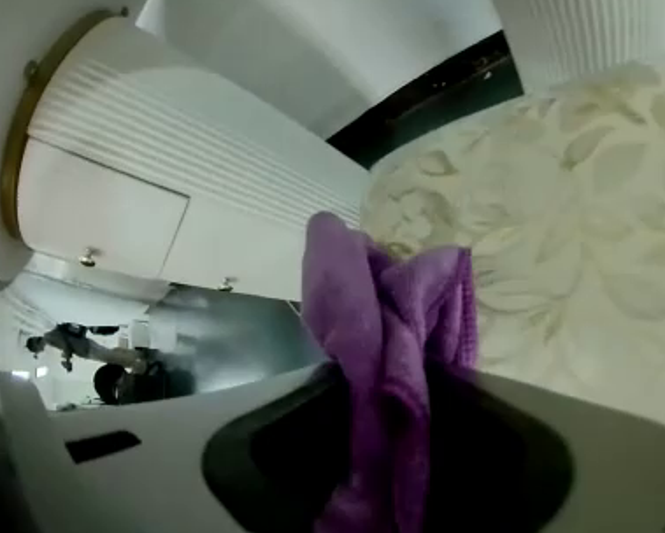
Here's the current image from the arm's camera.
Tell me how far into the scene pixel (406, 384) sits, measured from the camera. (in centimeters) 8.2
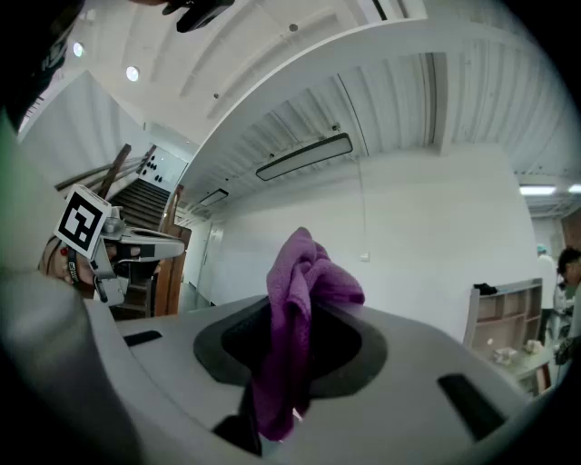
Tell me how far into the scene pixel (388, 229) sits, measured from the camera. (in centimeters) 111.0
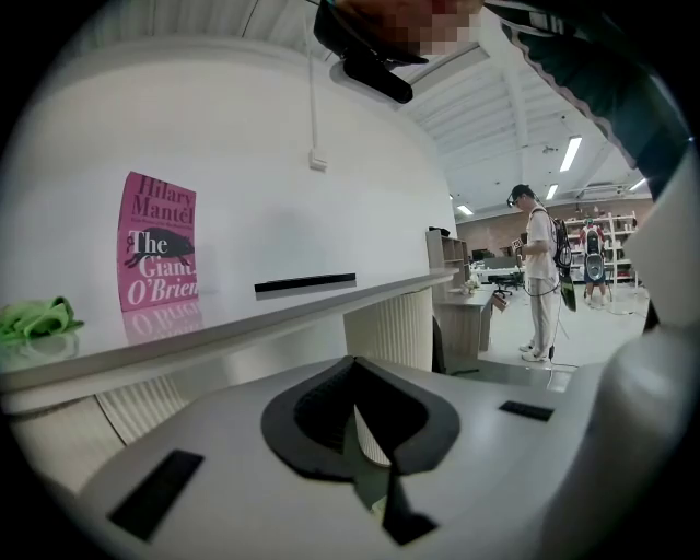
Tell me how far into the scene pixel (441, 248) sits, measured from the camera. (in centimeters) 116.4
